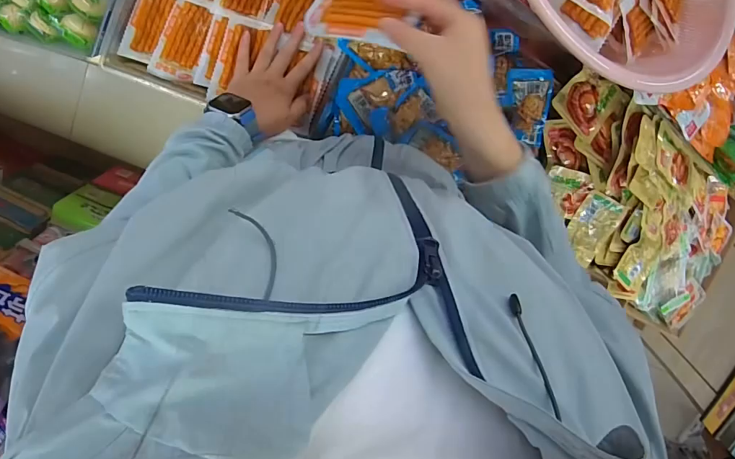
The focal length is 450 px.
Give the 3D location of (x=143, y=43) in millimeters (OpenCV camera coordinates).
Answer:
(-284, -248, 494)

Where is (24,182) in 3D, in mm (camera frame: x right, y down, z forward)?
(-982, -136, 1007)

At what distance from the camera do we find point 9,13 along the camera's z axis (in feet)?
1.451

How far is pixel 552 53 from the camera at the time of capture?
23.51 inches

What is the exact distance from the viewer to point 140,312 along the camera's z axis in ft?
0.524

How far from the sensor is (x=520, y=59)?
54.4cm

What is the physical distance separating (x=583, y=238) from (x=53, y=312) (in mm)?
668

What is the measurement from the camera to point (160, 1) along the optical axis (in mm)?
483

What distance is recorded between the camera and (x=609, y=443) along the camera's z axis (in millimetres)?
145

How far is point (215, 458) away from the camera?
0.141 metres

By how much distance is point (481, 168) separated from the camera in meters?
0.367

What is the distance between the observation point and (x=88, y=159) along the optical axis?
1.279m

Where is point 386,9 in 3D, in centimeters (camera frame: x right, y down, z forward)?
(2.4, -19.0, 35.8)
